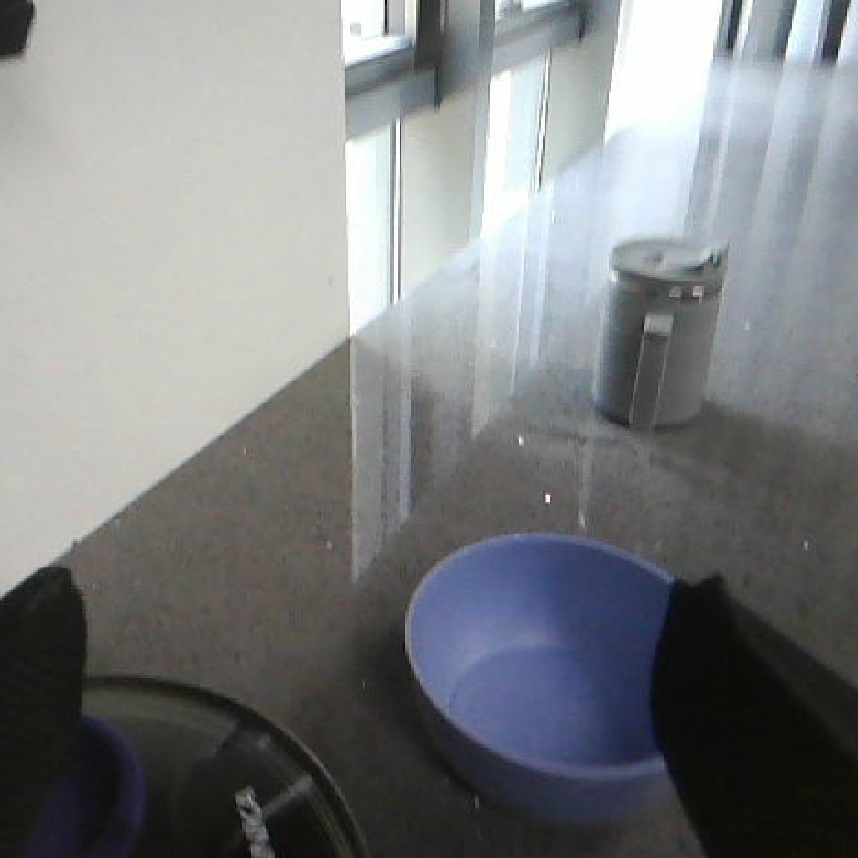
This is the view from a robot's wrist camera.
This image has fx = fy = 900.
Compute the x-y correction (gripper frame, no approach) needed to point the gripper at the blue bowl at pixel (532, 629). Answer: right 3.6 inches, down 9.1 inches
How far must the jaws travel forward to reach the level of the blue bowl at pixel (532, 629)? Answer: 12.6 inches
